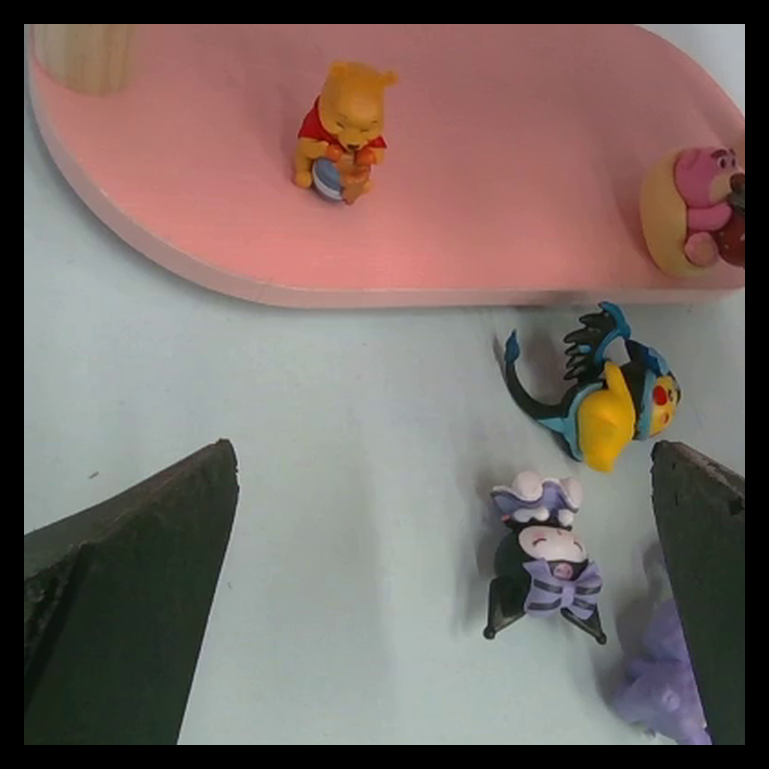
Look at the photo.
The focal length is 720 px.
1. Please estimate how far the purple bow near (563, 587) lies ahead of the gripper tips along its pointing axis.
Around 2.2 centimetres forward.
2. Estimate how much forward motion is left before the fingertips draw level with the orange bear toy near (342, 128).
14.1 centimetres along the approach axis.
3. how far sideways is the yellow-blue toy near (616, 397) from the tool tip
Probably 7.3 centimetres to the right.
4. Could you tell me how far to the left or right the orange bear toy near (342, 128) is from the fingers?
It comes to 3.4 centimetres to the left.
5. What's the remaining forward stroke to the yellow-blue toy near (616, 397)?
10.2 centimetres in the pointing direction.
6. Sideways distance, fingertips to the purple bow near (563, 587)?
4.3 centimetres to the right or so.
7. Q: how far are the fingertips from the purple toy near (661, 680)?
The purple toy near (661, 680) is 17.2 centimetres away.
